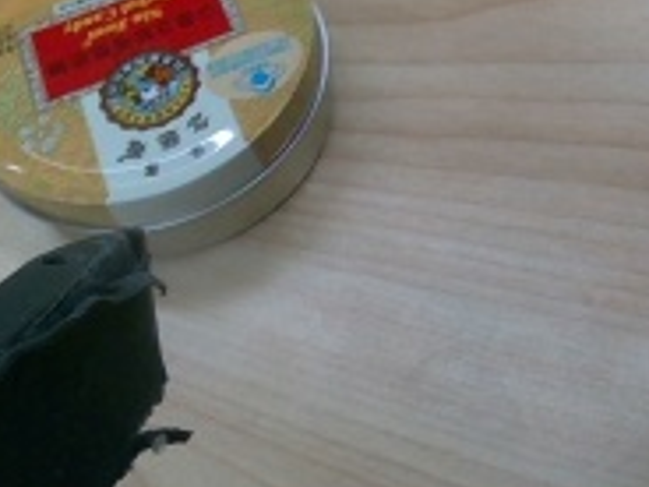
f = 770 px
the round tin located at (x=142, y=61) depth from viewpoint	15 centimeters.
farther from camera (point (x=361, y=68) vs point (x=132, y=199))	Point (x=361, y=68).
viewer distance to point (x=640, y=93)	15 centimeters.
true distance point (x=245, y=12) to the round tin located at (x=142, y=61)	2 centimeters.
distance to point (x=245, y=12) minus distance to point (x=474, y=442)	2 centimeters.
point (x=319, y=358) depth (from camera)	14 centimeters.
